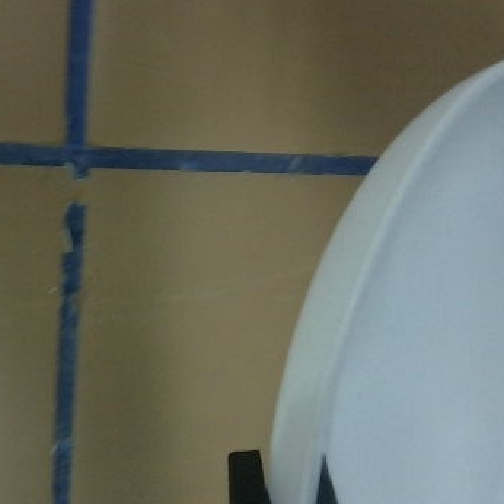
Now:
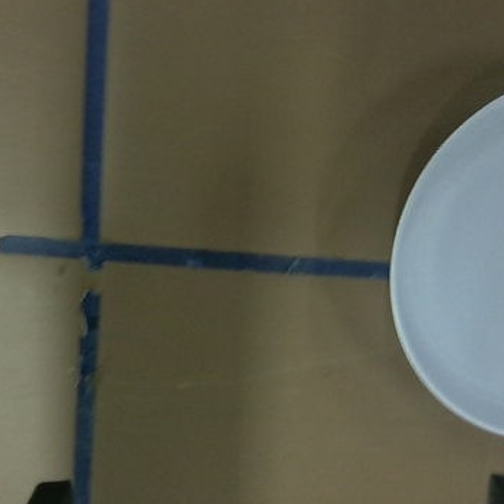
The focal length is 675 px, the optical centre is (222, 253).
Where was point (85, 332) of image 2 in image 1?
[68, 248]
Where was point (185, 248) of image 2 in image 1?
[178, 152]
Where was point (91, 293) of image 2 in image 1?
[75, 205]
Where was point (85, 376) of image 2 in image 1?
[68, 296]
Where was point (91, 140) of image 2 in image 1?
[69, 28]
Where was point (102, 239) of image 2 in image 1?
[88, 143]
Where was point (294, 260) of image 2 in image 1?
[294, 158]
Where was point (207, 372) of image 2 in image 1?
[202, 283]
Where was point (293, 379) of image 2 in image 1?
[289, 285]
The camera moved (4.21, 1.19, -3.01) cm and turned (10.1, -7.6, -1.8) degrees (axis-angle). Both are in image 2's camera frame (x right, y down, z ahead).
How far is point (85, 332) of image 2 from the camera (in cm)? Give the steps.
Match in image 1: (68, 248)
Lens distortion: small
Without the rotation = (68, 248) rotated by (-10.1, 7.6, 1.8) degrees = (157, 364)
Disparity in x = 157 - 85 = 72 px
Pixels from centre = 157 - 222 = -65 px
Depth = (focal length * move right - pixels from centre * move ahead) / disparity = (675 * 4.21 - (-65) * (-3.01)) / 72 = (2841.75 - 195.65) / 72 = 2646.1 / 72 = 36.8 cm
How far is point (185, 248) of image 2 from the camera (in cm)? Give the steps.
Match in image 1: (178, 152)
Lens distortion: small
Without the rotation = (178, 152) rotated by (-10.1, 7.6, 1.8) degrees = (269, 272)
Disparity in x = 269 - 185 = 84 px
Pixels from centre = 269 - 222 = 47 px
Depth = (focal length * move right - pixels from centre * move ahead) / disparity = (675 * 4.21 - 47 * (-3.01)) / 84 = (2841.75 - (-141.47)) / 84 = 2983.22 / 84 = 35.5 cm
